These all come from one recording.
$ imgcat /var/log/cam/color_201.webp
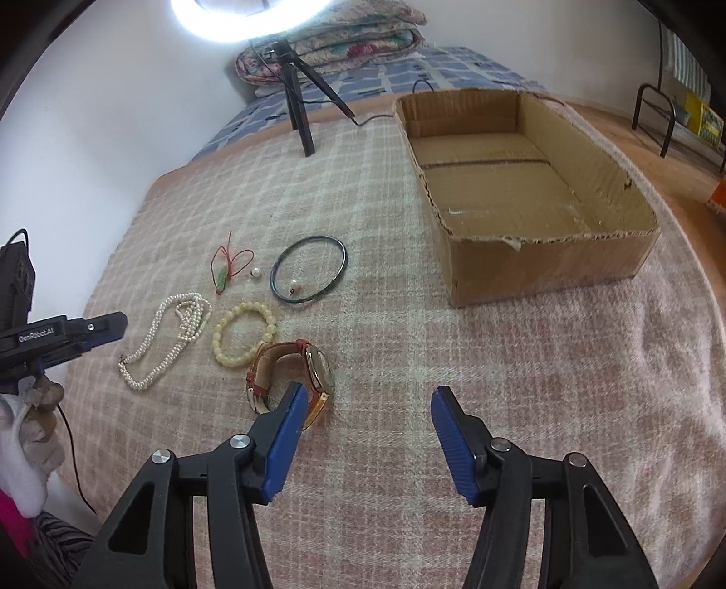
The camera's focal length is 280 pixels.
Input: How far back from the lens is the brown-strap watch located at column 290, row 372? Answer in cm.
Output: 18.8 cm
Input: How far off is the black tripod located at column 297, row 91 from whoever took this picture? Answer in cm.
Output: 30.1 cm
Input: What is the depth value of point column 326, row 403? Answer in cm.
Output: 17.1 cm
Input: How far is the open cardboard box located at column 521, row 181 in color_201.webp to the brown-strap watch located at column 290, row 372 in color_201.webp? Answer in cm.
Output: 26.8 cm
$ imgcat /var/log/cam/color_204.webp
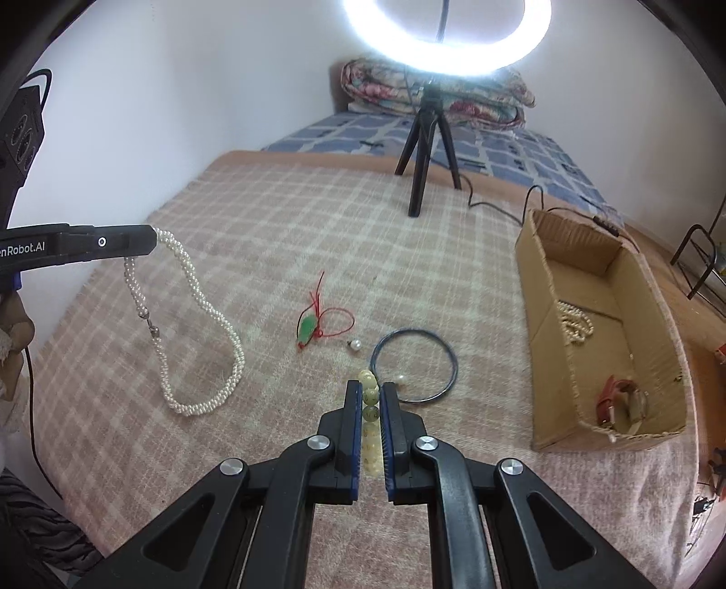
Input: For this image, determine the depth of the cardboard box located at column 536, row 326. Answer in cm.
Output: 21.6 cm
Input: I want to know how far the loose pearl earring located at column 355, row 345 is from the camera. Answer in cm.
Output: 22.9 cm
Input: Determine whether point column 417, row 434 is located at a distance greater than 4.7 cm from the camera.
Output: yes
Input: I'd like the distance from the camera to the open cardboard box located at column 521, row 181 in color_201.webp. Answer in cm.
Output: 21.9 cm
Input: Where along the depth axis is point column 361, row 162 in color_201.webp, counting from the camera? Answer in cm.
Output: 29.7 cm
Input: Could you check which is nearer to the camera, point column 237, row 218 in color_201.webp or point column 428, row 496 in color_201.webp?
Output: point column 428, row 496 in color_201.webp
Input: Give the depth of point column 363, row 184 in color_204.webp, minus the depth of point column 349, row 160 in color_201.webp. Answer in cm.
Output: 11.6 cm
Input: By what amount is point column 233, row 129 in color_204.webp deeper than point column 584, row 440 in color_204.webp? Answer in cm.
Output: 40.4 cm
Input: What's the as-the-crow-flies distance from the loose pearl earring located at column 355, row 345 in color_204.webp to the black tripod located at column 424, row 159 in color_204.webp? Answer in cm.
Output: 27.9 cm
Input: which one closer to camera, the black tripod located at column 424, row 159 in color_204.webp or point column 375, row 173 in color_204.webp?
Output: the black tripod located at column 424, row 159 in color_204.webp
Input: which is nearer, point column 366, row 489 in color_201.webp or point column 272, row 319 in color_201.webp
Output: point column 366, row 489 in color_201.webp
